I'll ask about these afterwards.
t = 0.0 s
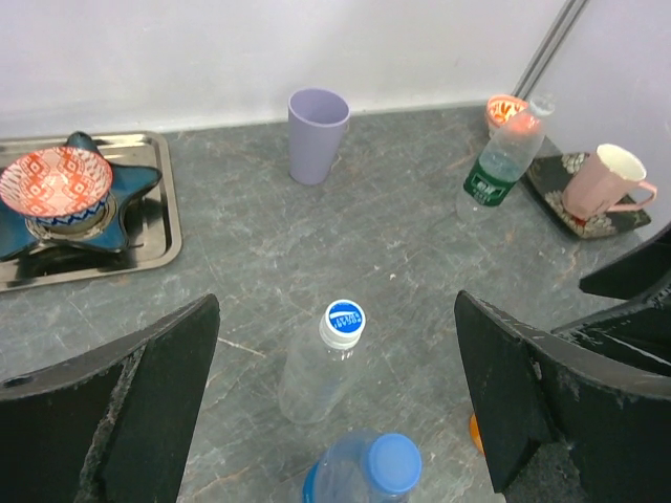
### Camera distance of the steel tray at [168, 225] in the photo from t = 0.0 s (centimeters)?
55.2 cm

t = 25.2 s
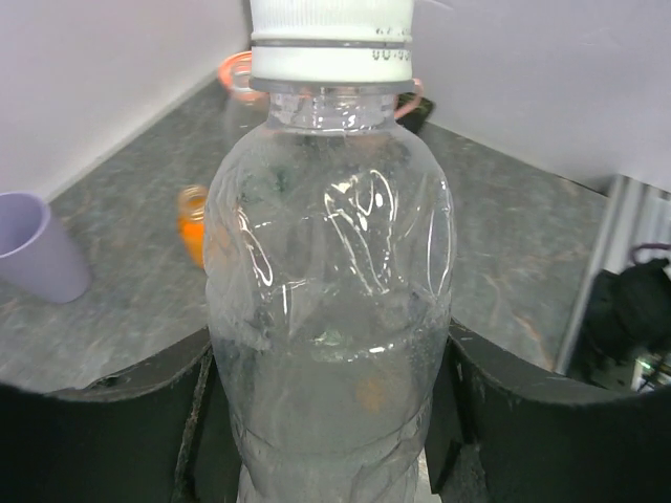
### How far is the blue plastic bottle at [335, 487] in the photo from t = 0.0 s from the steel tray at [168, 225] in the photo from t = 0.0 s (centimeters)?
40.6 cm

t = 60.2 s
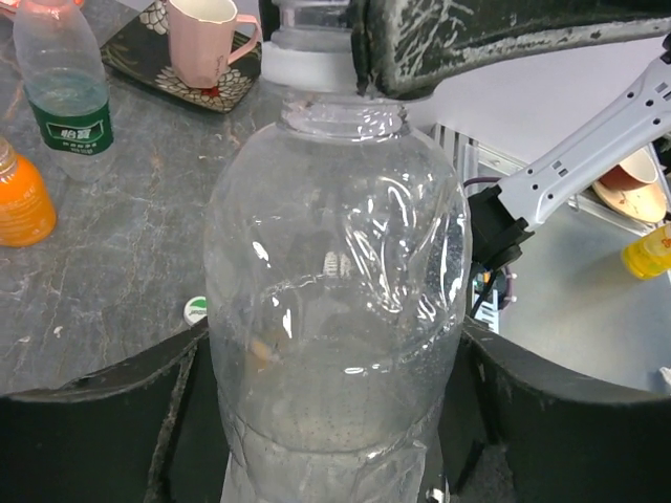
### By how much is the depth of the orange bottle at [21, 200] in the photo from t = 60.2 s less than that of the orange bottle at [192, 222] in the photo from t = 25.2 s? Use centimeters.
10.8 cm

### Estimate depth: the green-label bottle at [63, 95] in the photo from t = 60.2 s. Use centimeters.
36.4 cm

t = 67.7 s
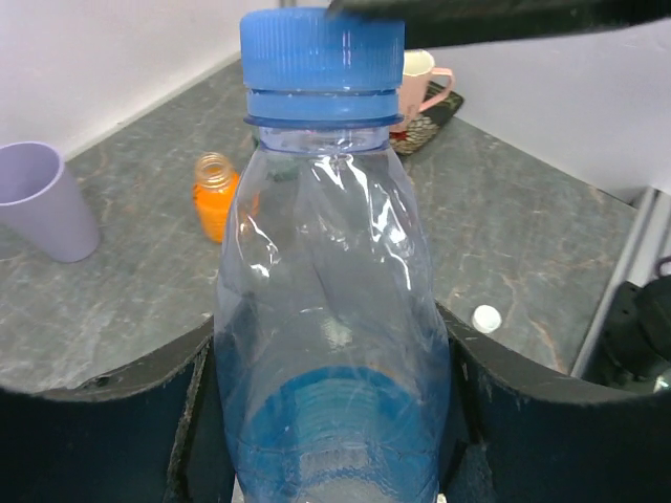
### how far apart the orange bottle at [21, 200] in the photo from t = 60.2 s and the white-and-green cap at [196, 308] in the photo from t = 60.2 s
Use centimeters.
18.3 cm

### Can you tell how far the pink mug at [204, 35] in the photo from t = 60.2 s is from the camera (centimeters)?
50.9 cm

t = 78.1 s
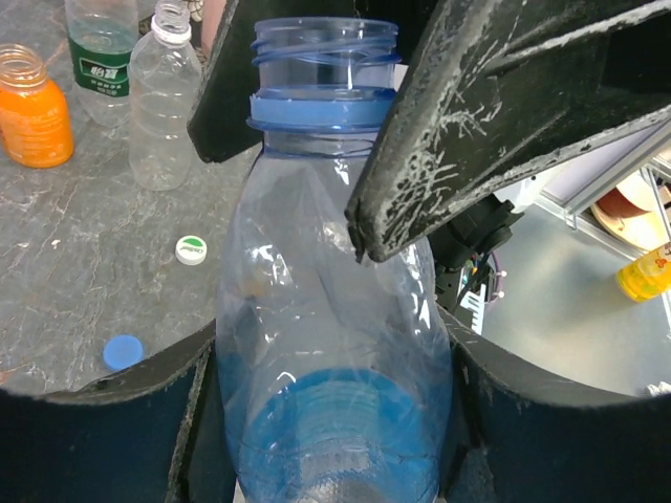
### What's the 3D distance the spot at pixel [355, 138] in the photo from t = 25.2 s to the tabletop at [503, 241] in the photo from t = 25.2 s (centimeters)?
56.1 cm

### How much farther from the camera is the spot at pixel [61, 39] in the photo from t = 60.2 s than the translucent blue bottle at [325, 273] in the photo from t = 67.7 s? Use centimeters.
24.8 cm

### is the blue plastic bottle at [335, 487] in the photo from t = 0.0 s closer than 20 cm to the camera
nope

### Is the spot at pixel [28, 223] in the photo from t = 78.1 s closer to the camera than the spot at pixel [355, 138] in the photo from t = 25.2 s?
nope

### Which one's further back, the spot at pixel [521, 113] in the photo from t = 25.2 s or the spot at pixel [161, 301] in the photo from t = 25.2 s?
the spot at pixel [521, 113] in the photo from t = 25.2 s

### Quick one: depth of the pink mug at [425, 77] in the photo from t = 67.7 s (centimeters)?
56.7 cm

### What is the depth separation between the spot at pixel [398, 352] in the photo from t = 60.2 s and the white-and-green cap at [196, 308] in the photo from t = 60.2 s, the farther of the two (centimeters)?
33.9 cm

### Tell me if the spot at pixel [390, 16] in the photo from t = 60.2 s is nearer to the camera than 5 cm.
nope

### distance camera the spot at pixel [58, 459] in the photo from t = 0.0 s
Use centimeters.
6.6 cm

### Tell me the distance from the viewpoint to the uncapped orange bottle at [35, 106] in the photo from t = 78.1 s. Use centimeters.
38.7 cm

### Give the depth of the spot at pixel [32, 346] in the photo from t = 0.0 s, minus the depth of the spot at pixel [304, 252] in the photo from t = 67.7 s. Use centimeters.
35.2 cm

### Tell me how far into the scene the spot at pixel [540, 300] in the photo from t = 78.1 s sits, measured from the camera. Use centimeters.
63.4 cm

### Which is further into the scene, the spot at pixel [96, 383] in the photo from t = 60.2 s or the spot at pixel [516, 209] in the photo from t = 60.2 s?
the spot at pixel [516, 209] in the photo from t = 60.2 s

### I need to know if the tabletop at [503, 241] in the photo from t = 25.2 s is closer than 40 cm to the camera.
nope

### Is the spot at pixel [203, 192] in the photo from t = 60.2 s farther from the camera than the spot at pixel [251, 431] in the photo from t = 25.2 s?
yep

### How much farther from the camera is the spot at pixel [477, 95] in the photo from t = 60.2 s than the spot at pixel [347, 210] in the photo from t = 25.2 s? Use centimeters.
62.9 cm

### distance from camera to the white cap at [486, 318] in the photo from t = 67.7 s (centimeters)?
48.5 cm

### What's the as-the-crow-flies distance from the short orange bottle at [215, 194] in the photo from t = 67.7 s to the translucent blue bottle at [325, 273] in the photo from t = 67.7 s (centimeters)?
40.5 cm

